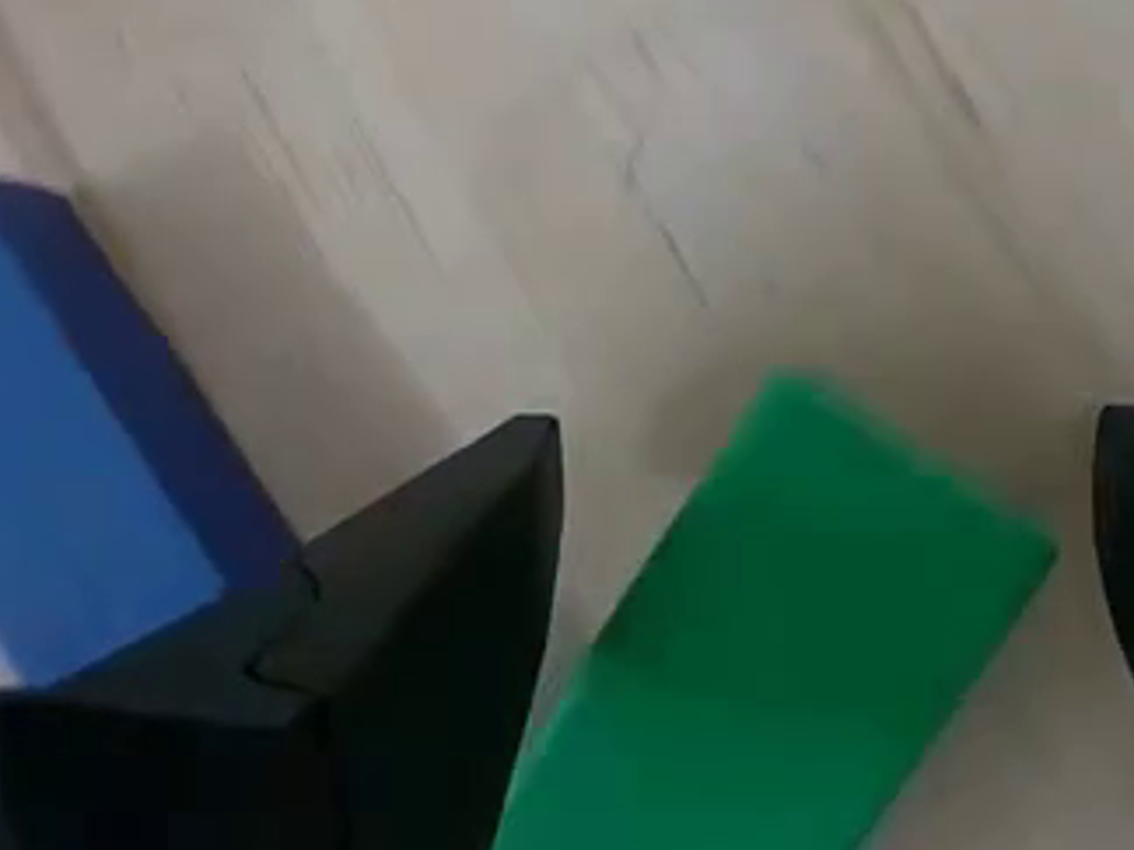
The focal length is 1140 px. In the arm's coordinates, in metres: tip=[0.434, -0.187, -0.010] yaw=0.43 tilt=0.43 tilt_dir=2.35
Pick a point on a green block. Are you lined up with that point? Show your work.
Green block: pixel (771, 645)
Spot straight below the gripper: (840, 473)
Gap right in the image ≈ -0.005 m
Gap up in the image ≈ -0.013 m
Image right, in the arm's axes = (cos(yaw), sin(yaw)) = (cos(0.43), sin(0.43)) = (0.909, 0.417)
Image up, in the arm's axes = (-sin(yaw), cos(yaw)) = (-0.417, 0.909)
Move = gap right × image right + gap up × image up = -0.005 × (0.909, 0.417) + (-0.013) × (-0.417, 0.909) = (0.001, -0.014) m
Goal = tip + move = (0.434, -0.187) + (0.001, -0.014) = (0.435, -0.201) m
Distance to move = √(0.001² + (-0.014)²) = 0.014 m
Lined up (within 0.02 m)? 0.014 < 0.02, so yes
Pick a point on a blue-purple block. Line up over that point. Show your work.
Blue-purple block: pixel (22, 470)
Spot straight below the gripper: (840, 473)
Gap right in the image ≈ -0.076 m
Gap up in the image ≈ 0.001 m
Image right, in the arm's axes = (cos(yaw), sin(yaw)) = (cos(0.43), sin(0.43)) = (0.909, 0.417)
Image up, in the arm's axes = (-sin(yaw), cos(yaw)) = (-0.417, 0.909)
Move = gap right × image right + gap up × image up = -0.076 × (0.909, 0.417) + 0.001 × (-0.417, 0.909) = (-0.070, -0.031) m
Goal = tip + move = (0.434, -0.187) + (-0.070, -0.031) = (0.364, -0.218) m
Distance to move = √((-0.070)² + (-0.031)²) = 0.077 m
Already lined up (within 0.02 m)? 0.077 ≥ 0.02, so no
